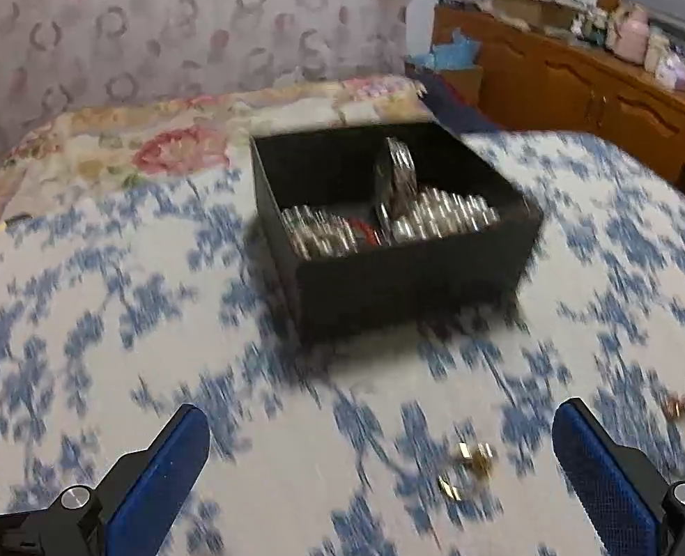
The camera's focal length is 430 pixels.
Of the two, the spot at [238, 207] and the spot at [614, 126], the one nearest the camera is the spot at [238, 207].
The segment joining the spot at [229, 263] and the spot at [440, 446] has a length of 16cm.
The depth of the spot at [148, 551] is 7cm.
